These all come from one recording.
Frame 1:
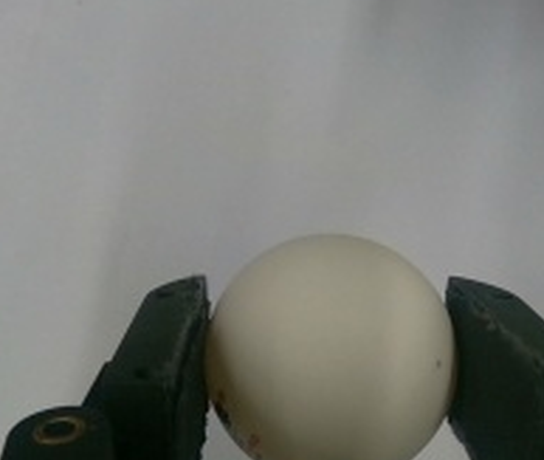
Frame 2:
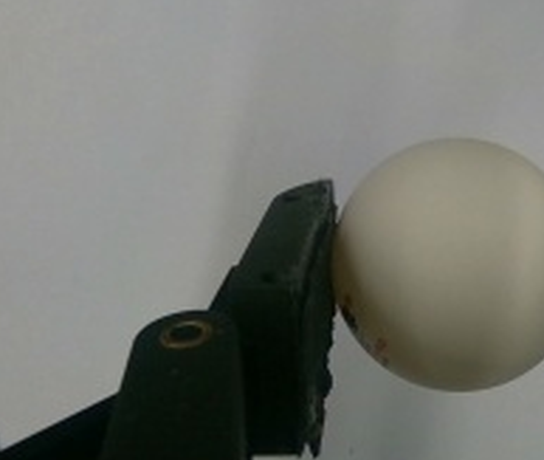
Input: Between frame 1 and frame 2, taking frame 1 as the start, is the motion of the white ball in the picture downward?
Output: no
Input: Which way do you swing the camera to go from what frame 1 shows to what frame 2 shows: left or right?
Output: left
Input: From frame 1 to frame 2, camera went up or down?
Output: down
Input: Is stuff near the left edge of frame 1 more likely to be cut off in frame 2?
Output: no
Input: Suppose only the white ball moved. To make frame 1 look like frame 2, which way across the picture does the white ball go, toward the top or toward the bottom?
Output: toward the top
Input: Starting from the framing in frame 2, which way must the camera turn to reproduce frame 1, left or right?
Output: right
